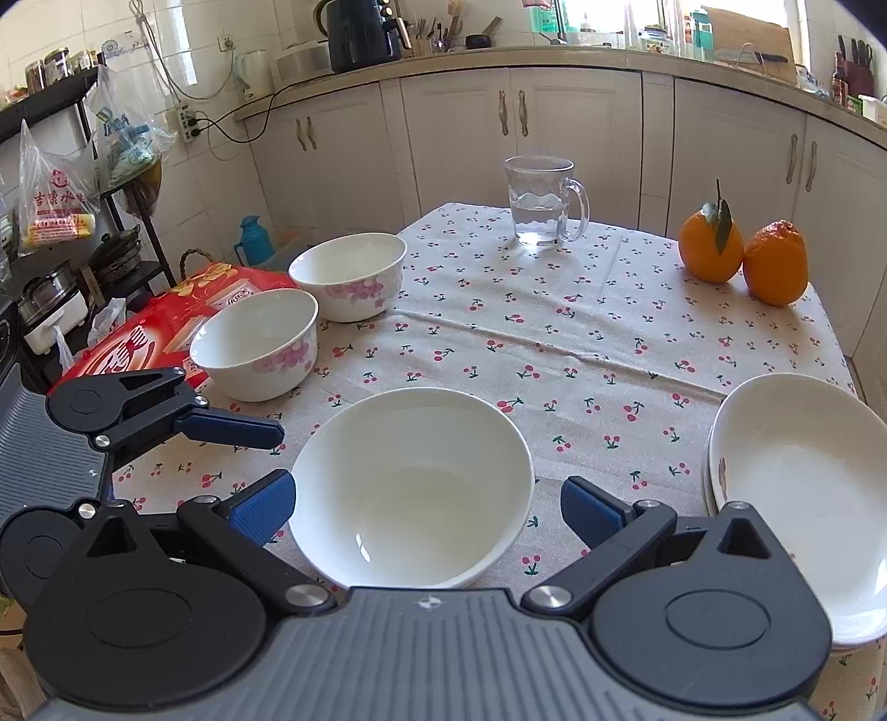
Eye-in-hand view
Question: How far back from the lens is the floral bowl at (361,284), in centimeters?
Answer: I'd say 32.5 cm.

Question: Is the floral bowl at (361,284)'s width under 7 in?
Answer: yes

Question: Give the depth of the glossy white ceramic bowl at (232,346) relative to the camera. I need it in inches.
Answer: 12.8 in from the camera.

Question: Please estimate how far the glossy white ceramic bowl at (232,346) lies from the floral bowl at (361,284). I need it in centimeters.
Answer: That's roughly 12.4 cm.

